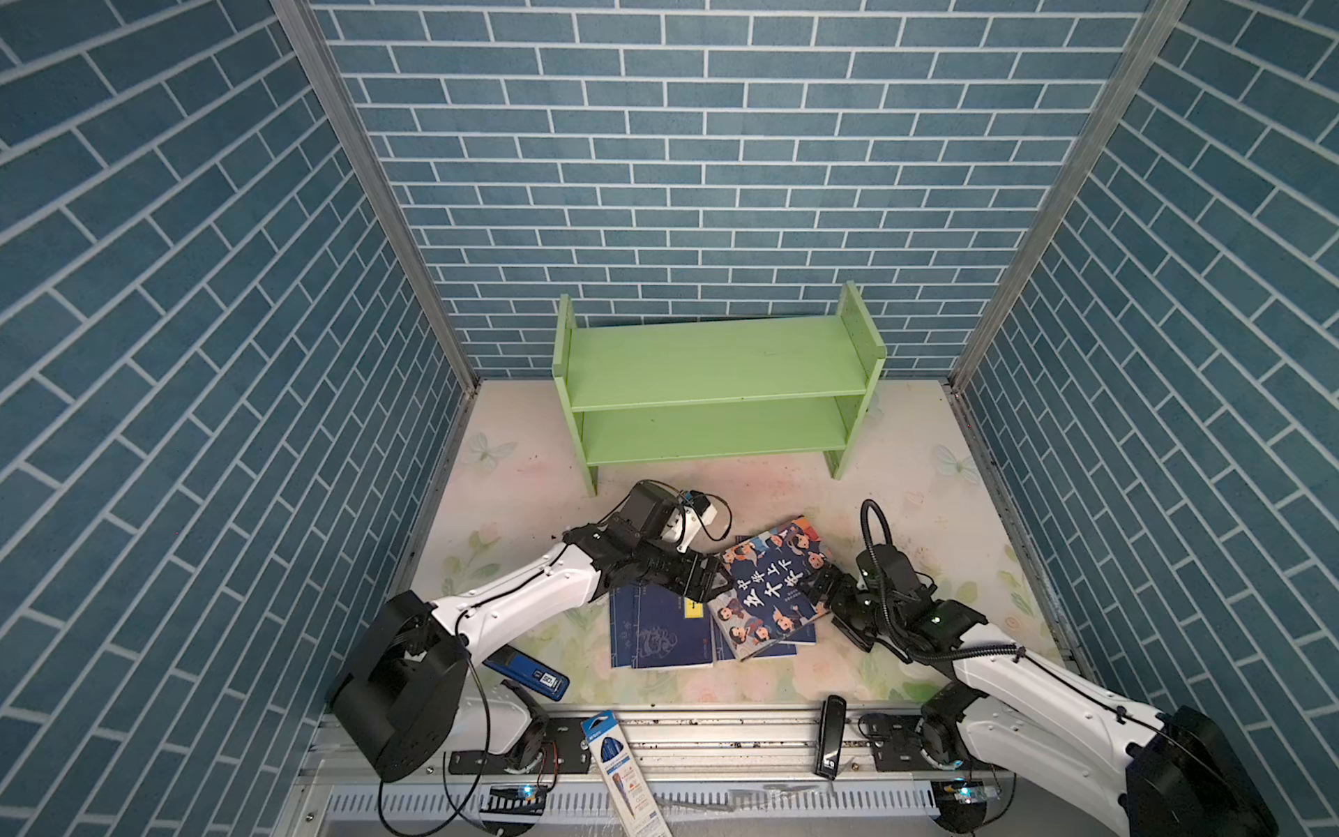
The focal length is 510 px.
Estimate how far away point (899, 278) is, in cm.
107.3
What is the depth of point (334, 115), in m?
0.808
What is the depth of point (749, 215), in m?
0.965
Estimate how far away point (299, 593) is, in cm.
73.5
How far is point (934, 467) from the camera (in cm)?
110.5
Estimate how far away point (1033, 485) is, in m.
1.015
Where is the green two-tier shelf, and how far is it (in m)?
(645, 393), 0.829 m
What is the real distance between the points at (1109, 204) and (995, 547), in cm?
61.7
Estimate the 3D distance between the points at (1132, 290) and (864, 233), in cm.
43.5
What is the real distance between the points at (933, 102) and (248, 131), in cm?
98.1
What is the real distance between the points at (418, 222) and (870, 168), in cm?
84.4
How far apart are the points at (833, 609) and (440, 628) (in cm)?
53.4
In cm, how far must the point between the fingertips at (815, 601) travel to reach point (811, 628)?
4.4
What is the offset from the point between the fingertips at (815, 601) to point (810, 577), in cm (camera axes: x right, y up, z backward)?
-1.8, 5.1, 3.7
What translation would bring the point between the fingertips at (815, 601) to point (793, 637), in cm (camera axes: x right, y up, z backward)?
-4.3, -4.5, 3.6
